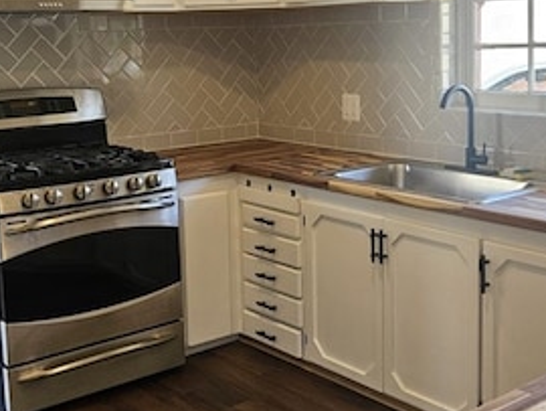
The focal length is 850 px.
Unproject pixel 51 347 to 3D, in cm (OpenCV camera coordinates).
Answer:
(-82, 52, 316)

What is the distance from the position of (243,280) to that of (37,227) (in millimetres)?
1004

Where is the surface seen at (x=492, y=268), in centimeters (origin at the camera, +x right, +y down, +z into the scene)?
(67, 19, 260)

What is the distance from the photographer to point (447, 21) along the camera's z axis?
3397 millimetres

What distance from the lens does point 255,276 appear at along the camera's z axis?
11.9ft

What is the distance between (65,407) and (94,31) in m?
1.63

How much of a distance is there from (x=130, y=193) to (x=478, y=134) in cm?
137

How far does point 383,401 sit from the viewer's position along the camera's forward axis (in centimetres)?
317

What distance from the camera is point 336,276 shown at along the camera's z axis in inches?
127

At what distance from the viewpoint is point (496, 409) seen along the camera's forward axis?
1177mm

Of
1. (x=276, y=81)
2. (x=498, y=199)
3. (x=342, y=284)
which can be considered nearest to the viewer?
(x=498, y=199)

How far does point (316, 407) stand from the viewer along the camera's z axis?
317 centimetres

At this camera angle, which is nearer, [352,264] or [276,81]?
[352,264]

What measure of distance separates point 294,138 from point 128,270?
121 cm

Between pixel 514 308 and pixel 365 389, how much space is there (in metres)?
0.86

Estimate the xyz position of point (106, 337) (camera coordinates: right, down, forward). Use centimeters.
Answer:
(-64, 50, 329)

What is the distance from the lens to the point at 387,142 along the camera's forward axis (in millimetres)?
3638

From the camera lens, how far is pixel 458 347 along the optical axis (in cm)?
278

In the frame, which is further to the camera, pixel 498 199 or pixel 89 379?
pixel 89 379

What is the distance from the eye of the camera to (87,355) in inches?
128

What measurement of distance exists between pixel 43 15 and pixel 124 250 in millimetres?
1136

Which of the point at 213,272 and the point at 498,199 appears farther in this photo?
the point at 213,272

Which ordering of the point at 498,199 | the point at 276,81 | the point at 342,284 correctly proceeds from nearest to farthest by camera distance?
the point at 498,199
the point at 342,284
the point at 276,81
